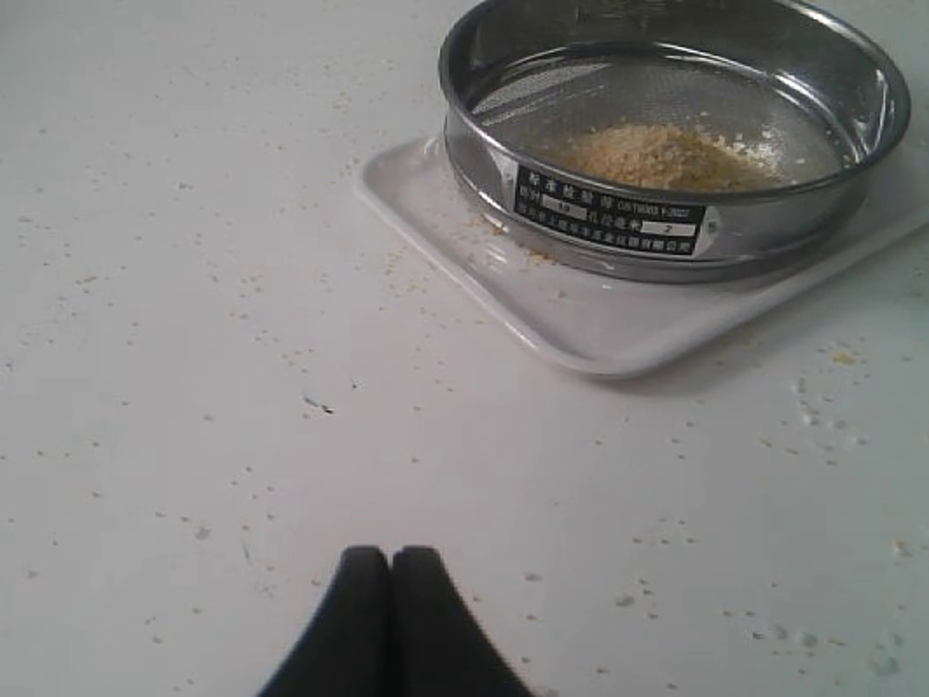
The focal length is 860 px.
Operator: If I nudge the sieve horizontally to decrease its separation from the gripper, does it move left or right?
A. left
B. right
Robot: A
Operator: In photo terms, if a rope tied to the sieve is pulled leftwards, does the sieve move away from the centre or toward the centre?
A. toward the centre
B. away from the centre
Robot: A
